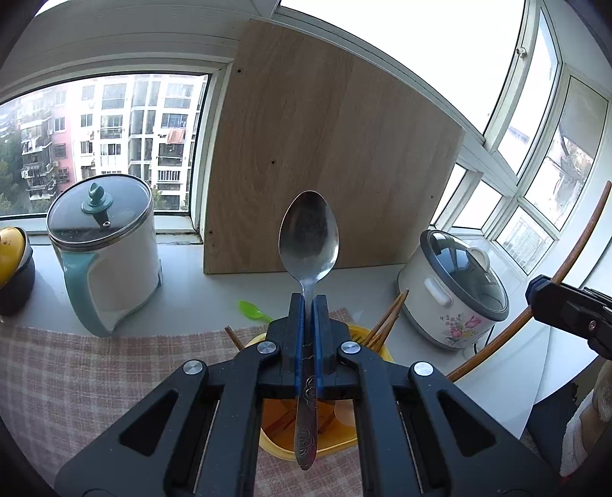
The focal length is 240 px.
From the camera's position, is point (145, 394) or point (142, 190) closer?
point (145, 394)

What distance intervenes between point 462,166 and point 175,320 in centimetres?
96.5

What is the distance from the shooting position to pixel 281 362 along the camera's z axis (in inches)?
2.92

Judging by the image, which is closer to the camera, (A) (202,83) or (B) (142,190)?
(B) (142,190)

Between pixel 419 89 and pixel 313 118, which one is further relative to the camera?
pixel 419 89

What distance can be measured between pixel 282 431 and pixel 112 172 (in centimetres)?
51.1

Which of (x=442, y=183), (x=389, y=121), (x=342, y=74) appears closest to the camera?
(x=342, y=74)

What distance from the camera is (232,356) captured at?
28.6 cm

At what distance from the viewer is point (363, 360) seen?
0.07m

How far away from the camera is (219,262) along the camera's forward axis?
384mm

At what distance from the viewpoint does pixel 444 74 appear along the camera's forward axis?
446 millimetres

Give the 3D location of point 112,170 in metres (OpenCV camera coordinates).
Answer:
(-0.371, -0.135, 0.320)

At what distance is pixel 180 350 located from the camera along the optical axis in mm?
263

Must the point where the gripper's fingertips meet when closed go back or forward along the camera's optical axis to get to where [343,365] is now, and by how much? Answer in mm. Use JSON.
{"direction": "back", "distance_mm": 58}

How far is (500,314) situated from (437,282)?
0.16 meters

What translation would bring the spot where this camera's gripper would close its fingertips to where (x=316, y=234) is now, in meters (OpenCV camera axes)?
(0.006, -0.039, 0.011)

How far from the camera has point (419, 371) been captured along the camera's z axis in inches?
2.46

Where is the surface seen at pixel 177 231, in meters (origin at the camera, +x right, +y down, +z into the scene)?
(-0.261, -0.021, 0.424)

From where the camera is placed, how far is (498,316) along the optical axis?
12.51 inches

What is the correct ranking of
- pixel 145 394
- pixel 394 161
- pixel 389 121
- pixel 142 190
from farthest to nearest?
pixel 394 161
pixel 389 121
pixel 142 190
pixel 145 394

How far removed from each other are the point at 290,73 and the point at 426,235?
0.40 m

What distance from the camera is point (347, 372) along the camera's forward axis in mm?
69

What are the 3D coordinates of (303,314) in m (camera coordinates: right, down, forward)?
(-0.002, 0.033, 0.102)

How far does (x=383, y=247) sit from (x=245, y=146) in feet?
1.29

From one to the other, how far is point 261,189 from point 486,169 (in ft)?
2.84

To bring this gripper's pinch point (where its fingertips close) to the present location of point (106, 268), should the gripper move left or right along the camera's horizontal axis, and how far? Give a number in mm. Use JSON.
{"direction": "left", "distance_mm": 226}

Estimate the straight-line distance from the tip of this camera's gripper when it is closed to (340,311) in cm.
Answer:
30.3
